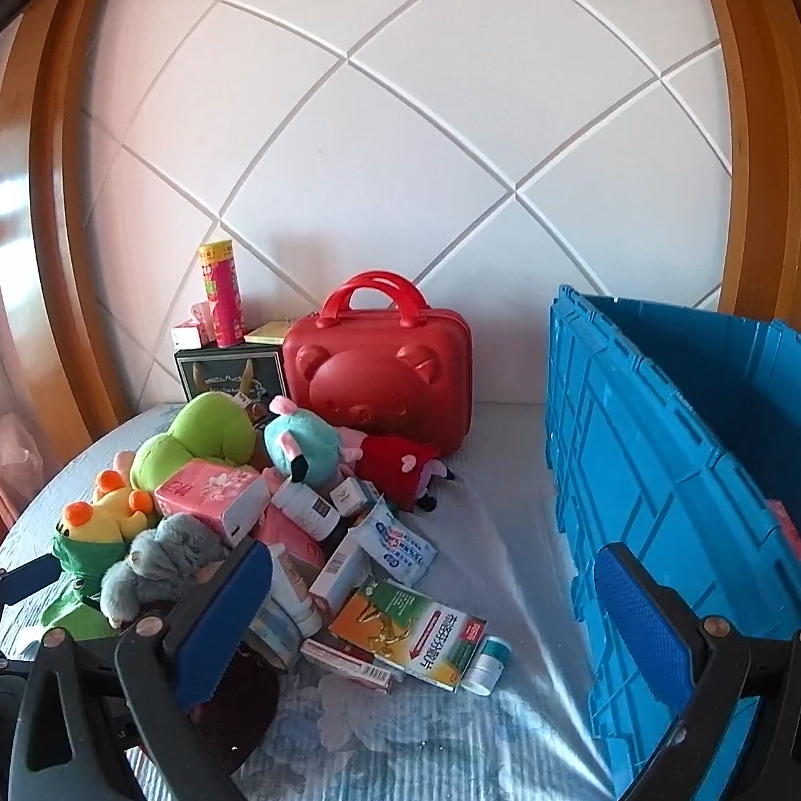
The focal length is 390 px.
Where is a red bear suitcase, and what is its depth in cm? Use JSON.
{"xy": [379, 375], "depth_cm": 55.6}
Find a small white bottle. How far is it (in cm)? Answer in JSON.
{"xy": [488, 664], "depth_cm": 33.2}
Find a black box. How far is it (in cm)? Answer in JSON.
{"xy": [228, 375], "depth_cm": 69.8}
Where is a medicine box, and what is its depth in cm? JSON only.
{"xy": [411, 632], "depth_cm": 36.0}
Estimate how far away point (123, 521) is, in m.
0.383
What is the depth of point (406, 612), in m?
0.379
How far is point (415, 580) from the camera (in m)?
0.447
